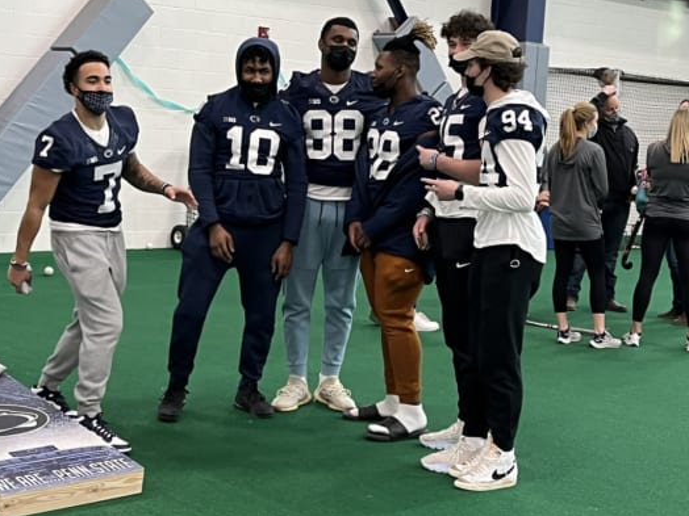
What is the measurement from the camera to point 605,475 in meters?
4.23

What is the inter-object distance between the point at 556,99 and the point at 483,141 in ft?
31.8

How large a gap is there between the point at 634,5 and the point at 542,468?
10.9 meters

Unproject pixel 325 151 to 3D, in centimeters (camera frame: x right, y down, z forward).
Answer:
(-8, -47, 481)

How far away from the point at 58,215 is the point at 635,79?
10.8 m

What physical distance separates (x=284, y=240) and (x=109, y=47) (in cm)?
522

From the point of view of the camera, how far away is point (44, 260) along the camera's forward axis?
9.07m

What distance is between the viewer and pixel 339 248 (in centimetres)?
491

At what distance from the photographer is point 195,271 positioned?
4.67m

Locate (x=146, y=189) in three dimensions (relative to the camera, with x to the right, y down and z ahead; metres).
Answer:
(-0.84, -0.29, 4.64)

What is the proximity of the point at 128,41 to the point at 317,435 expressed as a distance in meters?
5.87

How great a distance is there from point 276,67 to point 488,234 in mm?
1341

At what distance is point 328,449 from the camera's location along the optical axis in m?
4.38

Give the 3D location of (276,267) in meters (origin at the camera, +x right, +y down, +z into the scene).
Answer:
(-0.29, 0.04, 4.74)

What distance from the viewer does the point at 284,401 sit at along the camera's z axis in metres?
4.94

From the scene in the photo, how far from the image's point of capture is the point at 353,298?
16.6ft

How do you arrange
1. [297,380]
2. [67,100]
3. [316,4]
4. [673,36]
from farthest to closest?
[673,36] > [316,4] > [67,100] > [297,380]

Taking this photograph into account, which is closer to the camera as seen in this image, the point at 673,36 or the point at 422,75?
the point at 422,75

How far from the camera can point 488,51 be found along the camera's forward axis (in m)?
3.78

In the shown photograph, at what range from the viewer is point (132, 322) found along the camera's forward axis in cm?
668

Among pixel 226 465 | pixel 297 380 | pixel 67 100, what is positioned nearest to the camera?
pixel 226 465

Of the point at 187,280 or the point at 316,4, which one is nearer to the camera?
the point at 187,280

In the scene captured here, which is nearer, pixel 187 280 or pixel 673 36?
pixel 187 280
